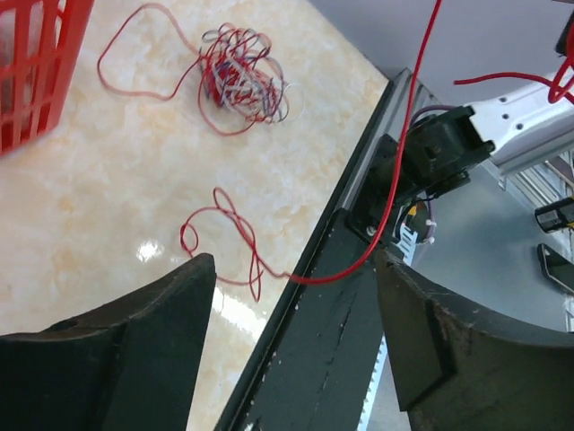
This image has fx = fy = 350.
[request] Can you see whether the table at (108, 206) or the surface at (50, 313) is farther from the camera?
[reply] table at (108, 206)
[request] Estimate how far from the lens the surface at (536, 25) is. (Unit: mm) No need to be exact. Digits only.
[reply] 549
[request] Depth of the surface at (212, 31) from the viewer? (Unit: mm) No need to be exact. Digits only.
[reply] 448
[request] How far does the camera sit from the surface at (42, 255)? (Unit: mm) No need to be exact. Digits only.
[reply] 269
